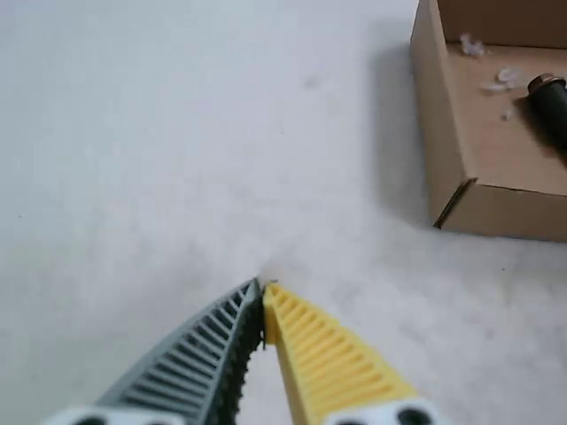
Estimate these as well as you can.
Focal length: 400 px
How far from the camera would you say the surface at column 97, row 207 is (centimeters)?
Maybe 24.2 centimeters.
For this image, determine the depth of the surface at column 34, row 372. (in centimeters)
The depth is 18.6 centimeters.
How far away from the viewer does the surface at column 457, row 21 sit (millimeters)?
Depth: 288 millimeters.
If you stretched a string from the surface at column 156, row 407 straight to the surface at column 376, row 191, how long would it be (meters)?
About 0.190 meters, straight-line.
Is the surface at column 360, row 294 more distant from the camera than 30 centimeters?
No
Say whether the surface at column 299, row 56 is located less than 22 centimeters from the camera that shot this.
No
